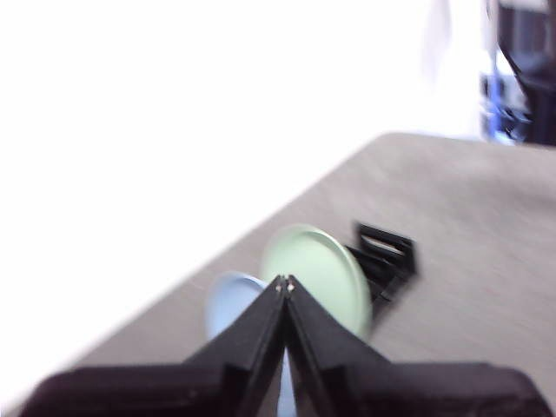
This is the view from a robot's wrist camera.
depth at the surface at 27,361	0.70m.
the surface at 270,123 depth from viewpoint	0.94m.
the surface at 318,328 camera depth	0.09m.
the surface at 213,141 distance from lens	0.85m.
deeper of the surface at 295,342 and the surface at 445,56	The surface at 445,56.
distance from camera to the surface at 97,314	0.77m.
